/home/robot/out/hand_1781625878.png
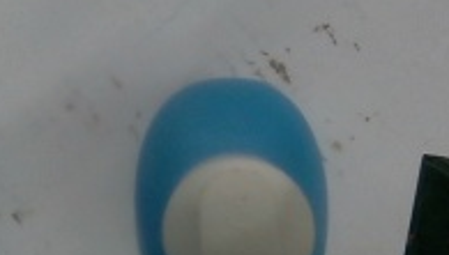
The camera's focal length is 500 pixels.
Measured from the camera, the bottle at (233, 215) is 10.3 cm away.
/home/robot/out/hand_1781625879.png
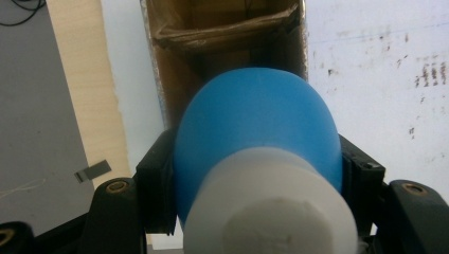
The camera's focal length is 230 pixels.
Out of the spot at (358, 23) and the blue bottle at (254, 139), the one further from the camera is the spot at (358, 23).
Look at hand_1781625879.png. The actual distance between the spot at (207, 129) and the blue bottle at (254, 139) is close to 1.7 cm.
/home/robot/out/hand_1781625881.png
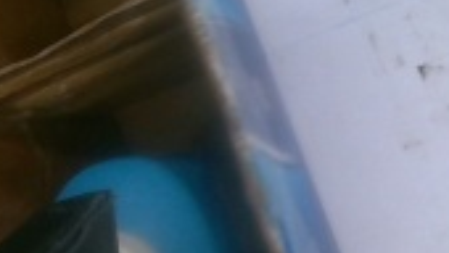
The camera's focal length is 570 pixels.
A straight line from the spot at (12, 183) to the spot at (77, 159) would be 5.5 cm long.
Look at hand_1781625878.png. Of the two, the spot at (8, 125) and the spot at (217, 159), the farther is the spot at (8, 125).
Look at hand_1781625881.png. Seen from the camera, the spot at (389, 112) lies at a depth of 31.1 cm.
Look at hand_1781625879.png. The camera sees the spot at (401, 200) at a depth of 6.2 cm.
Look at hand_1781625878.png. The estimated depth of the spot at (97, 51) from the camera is 28.8 cm.
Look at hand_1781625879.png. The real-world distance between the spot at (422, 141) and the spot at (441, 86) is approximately 7.7 cm.
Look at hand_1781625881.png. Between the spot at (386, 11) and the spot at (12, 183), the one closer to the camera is the spot at (12, 183).
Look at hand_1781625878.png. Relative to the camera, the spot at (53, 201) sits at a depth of 29.0 cm.
